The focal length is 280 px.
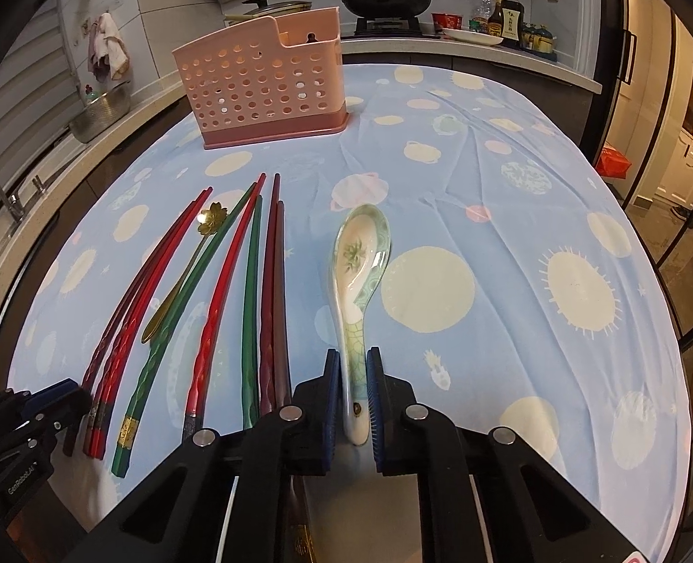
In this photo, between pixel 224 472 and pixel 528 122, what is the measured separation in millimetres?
453

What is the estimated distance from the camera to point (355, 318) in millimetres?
138

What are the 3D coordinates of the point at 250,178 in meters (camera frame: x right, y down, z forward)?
(-0.087, -0.093, 0.233)

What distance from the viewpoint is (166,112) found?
58.4cm

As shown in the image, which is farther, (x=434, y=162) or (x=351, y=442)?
(x=434, y=162)

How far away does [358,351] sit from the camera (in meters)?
0.128

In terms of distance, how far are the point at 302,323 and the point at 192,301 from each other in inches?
2.98

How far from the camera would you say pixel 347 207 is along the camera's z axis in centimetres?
19.0

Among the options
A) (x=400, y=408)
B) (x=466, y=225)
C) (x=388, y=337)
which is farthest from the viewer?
(x=466, y=225)

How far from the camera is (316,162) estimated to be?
0.766 ft

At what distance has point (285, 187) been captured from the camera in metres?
0.215

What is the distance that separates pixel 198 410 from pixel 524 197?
25.9cm

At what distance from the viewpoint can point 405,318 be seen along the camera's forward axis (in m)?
0.136

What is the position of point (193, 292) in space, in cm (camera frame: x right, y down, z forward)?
(-9.7, 0.6, 16.1)

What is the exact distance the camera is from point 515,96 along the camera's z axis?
1.187ft

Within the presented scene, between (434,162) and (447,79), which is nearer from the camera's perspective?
(434,162)

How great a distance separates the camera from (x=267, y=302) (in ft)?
0.484

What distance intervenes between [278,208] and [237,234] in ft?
0.115

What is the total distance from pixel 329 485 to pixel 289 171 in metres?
0.227

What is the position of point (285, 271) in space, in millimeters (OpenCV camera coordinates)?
(-35, -6, 161)

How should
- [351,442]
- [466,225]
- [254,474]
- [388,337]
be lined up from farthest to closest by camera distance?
[466,225], [388,337], [351,442], [254,474]

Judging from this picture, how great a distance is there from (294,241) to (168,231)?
12.2 cm
